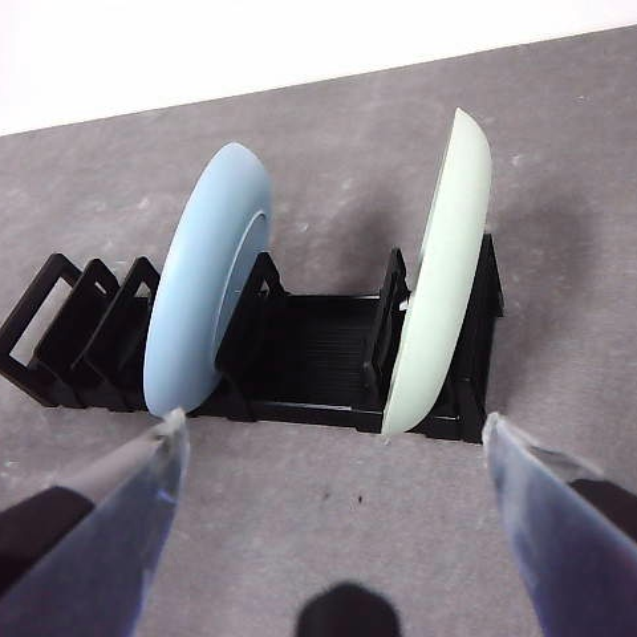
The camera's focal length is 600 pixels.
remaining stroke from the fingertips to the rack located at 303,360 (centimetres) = 32
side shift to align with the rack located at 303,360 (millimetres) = left: 28
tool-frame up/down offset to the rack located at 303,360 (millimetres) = down: 136
